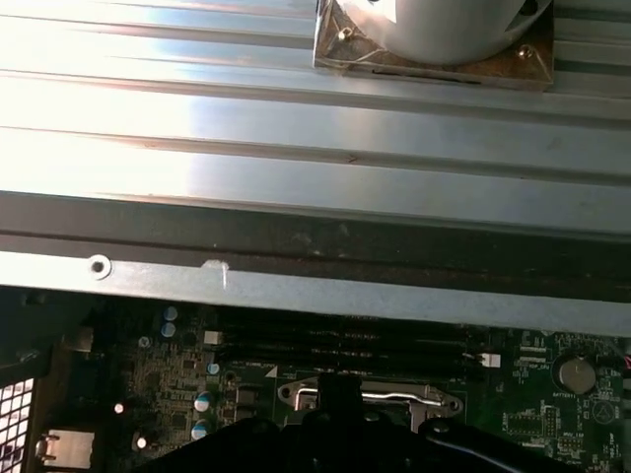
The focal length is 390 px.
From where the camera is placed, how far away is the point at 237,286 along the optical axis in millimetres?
76

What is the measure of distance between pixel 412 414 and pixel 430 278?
0.16m

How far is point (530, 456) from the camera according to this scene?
0.09 meters

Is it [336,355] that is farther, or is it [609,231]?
[609,231]

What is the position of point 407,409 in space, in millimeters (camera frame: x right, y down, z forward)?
(51, 91, 211)

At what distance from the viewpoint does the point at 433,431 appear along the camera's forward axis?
0.349 ft

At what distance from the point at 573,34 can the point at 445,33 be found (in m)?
0.11

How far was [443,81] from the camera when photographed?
0.869 ft

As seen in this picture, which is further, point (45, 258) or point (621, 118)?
point (621, 118)

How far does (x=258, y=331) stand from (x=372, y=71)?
18.5 centimetres

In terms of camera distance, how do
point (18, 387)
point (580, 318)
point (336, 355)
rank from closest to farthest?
point (580, 318) → point (18, 387) → point (336, 355)

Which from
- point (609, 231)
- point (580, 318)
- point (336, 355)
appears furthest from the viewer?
point (609, 231)

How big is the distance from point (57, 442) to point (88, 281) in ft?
0.53

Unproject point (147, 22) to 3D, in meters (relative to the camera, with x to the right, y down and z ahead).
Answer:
(-0.115, -0.152, 0.269)

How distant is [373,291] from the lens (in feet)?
0.25

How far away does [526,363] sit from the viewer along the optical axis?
0.22 metres

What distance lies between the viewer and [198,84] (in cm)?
26.4

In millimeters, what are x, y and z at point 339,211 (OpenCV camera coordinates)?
(17, -19, 255)

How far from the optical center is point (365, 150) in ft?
0.85

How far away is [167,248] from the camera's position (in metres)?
0.08

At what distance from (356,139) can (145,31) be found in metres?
0.17

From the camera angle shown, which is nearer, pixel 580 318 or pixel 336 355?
pixel 580 318

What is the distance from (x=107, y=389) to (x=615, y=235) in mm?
326
